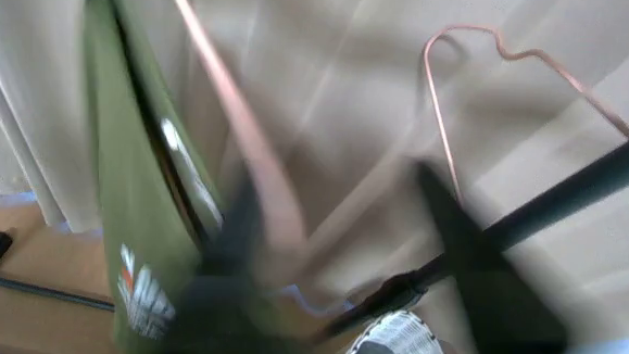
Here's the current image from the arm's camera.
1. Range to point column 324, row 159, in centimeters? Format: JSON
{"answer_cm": 53.7}
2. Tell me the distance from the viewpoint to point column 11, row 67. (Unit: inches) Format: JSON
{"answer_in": 16.8}
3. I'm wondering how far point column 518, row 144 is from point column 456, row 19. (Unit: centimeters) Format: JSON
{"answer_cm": 21.3}
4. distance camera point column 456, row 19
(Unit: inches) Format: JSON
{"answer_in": 13.6}
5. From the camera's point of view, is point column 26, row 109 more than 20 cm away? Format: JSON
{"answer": true}
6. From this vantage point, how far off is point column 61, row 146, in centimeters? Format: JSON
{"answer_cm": 56.7}
